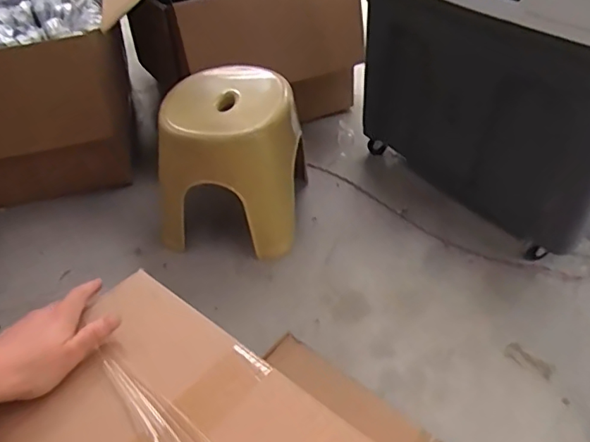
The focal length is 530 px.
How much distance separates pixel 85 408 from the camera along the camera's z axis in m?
0.416

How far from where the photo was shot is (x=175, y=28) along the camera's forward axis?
1300 millimetres

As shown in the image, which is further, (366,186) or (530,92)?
(366,186)

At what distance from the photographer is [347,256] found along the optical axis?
104.8 cm

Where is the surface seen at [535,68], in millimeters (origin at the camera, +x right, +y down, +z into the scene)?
(376, -240, 856)

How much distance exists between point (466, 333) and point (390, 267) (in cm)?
17.9

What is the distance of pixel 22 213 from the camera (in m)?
1.216

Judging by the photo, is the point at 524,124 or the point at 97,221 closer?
the point at 524,124

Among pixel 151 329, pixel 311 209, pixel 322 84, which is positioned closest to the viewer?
pixel 151 329

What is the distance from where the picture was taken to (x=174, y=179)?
1049 mm

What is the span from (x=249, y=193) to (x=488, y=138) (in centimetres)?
45.2

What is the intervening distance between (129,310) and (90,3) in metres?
1.162

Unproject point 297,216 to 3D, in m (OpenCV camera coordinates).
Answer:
(0.005, -0.010, 1.120)

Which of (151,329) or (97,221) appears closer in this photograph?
(151,329)

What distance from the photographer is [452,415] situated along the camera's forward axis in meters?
0.814

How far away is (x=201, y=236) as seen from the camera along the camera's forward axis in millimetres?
1097

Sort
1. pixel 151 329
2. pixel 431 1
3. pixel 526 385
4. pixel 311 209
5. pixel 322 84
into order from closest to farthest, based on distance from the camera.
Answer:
pixel 151 329, pixel 526 385, pixel 431 1, pixel 311 209, pixel 322 84

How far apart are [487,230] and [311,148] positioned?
0.522 meters

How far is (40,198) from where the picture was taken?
1247 millimetres

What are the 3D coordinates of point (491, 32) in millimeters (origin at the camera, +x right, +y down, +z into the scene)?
(321, -308, 888)

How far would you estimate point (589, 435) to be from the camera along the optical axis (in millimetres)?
784

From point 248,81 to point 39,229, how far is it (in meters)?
0.606

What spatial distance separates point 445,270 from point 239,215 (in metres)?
0.410
